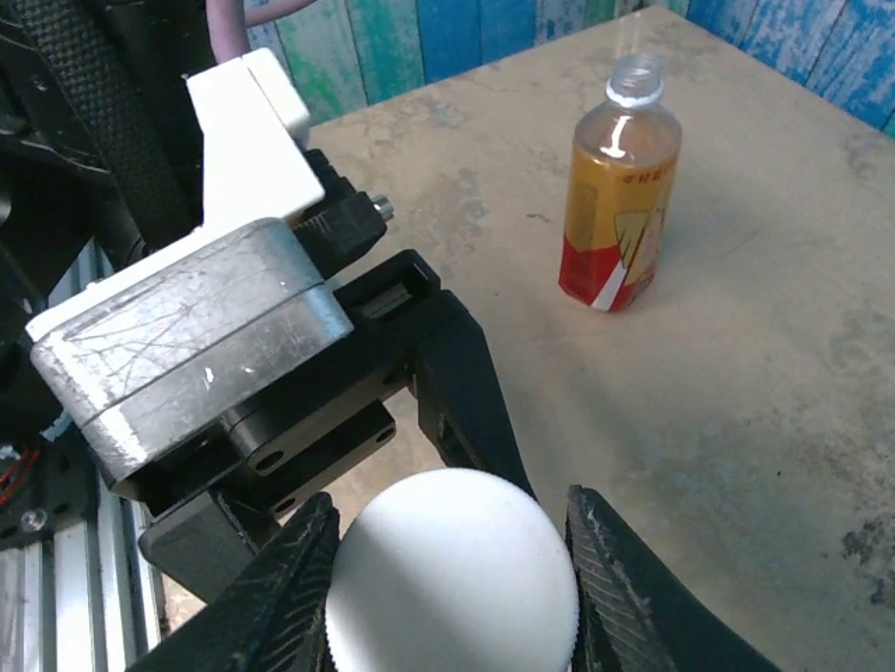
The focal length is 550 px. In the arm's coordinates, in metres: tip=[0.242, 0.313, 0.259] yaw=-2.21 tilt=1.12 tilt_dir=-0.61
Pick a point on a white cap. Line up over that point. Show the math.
White cap: pixel (448, 588)
Spot straight below the gripper: (456, 519)
Gap right in the image ~ 0.000 m
Gap up in the image ~ -0.013 m
Image right, in the arm's axes = (cos(yaw), sin(yaw)) = (cos(-2.21), sin(-2.21)) = (-0.597, -0.803)
Image up, in the arm's axes = (-sin(yaw), cos(yaw)) = (0.803, -0.597)
Move = gap right * image right + gap up * image up = 0.000 * (-0.597, -0.803) + (-0.013) * (0.803, -0.597) = (-0.010, 0.008) m
New position = tip + move = (0.242, 0.313) + (-0.010, 0.008) = (0.232, 0.321) m
Distance to move = sqrt((-0.010)**2 + 0.008**2) = 0.013 m
Already lined up (within 0.02 m)? 0.013 < 0.02, so yes
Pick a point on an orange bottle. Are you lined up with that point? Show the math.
Orange bottle: pixel (621, 182)
Spot straight below the gripper: (456, 519)
Gap right in the image ~ 0.092 m
Gap up in the image ~ 0.237 m
Image right, in the arm's axes = (cos(yaw), sin(yaw)) = (cos(-2.21), sin(-2.21)) = (-0.597, -0.803)
Image up, in the arm's axes = (-sin(yaw), cos(yaw)) = (0.803, -0.597)
Move = gap right * image right + gap up * image up = 0.092 * (-0.597, -0.803) + 0.237 * (0.803, -0.597) = (0.135, -0.215) m
New position = tip + move = (0.242, 0.313) + (0.135, -0.215) = (0.377, 0.098) m
Distance to move = sqrt(0.135**2 + (-0.215)**2) = 0.254 m
Lined up (within 0.02 m)? 0.254 >= 0.02, so no
